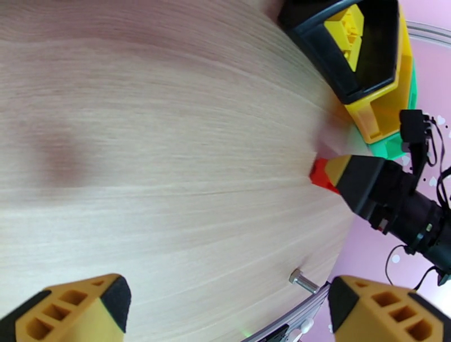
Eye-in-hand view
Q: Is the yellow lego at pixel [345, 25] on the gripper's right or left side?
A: right
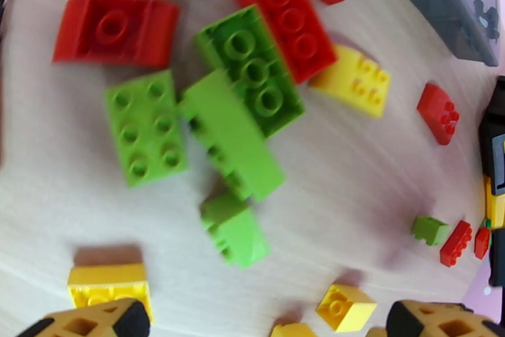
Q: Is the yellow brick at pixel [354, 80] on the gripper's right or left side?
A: right
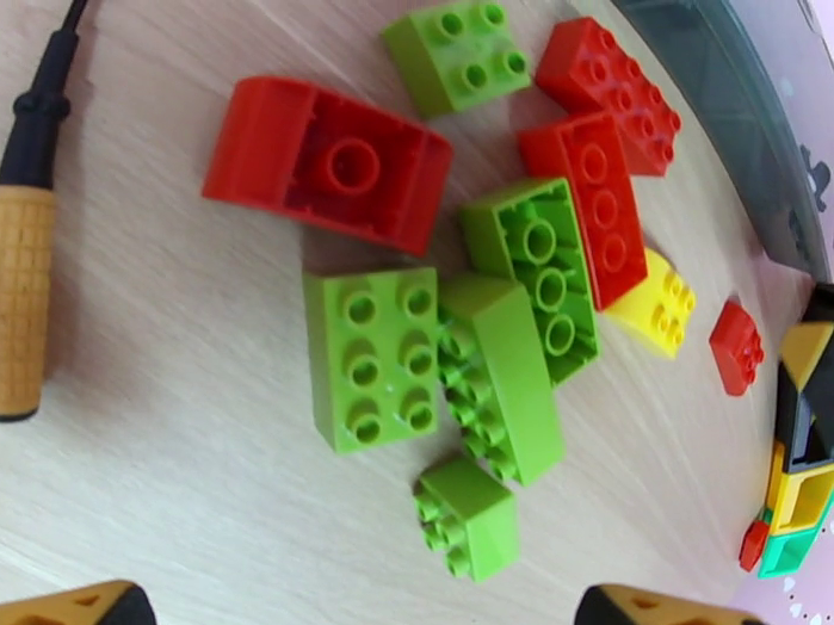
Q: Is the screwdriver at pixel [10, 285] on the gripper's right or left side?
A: left
